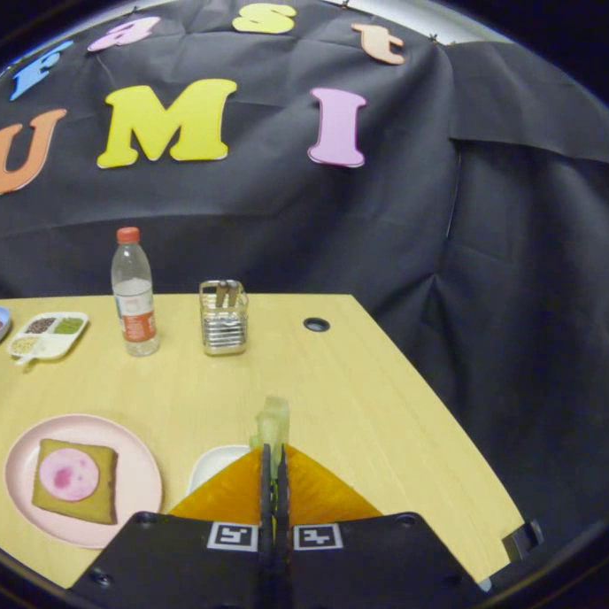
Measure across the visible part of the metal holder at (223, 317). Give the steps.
Actual span ~ 7.5 cm
Edges: (201, 317), (247, 317)
Span in pixels = 247 - 201 = 46 px
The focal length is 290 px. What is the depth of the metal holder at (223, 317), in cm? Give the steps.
Depth = focal length * actual span / span in pixels = 290 * 7.5 / 46 = 47.3 cm
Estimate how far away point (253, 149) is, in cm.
60.5
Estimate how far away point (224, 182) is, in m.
0.647
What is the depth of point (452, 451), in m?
0.316
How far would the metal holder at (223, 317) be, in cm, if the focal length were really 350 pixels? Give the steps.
Depth = focal length * actual span / span in pixels = 350 * 7.5 / 46 = 57.1 cm
